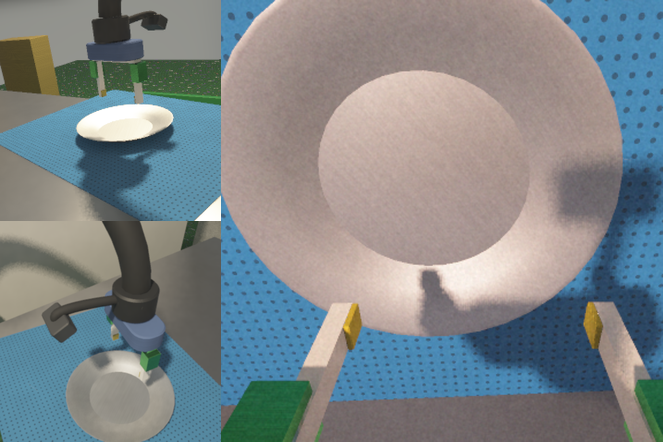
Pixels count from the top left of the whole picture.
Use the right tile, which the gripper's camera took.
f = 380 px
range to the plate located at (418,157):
208 millimeters.
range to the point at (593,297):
257 millimeters.
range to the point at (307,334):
288 millimeters.
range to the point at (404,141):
204 millimeters.
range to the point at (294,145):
204 millimeters.
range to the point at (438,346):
288 millimeters.
